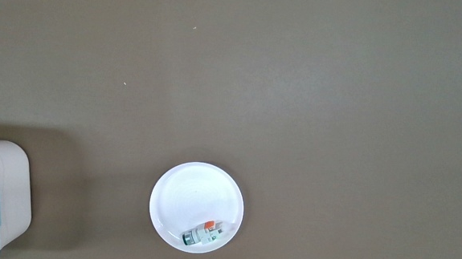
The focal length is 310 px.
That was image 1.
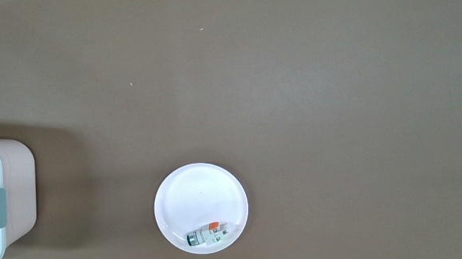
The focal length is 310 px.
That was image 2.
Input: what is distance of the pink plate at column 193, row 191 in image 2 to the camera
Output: 610 mm
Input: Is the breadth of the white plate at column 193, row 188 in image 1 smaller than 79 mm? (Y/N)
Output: N
